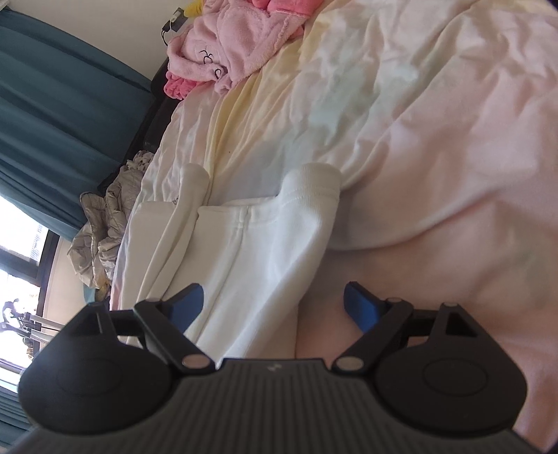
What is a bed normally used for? A bed is normally used for sleeping or resting.
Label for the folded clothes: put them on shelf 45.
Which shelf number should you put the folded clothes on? Shelf 45.
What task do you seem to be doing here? I seem to be handling clothes laid on a bed, perhaps to fold or tidy them.
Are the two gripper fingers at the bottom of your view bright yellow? No, the gripper fingers are black.
Depth estimate for the pink fleece garment seen at (233,42), please. Answer in a sentence. Looking through the camera, the pink fleece garment seen at (233,42) is about 395 millimeters away.
The pink fleece garment seen at (233,42) from point (413,239), distance? Answer in a sentence. Point (413,239) lies at a distance from the pink fleece garment seen at (233,42) of about 460 millimeters.
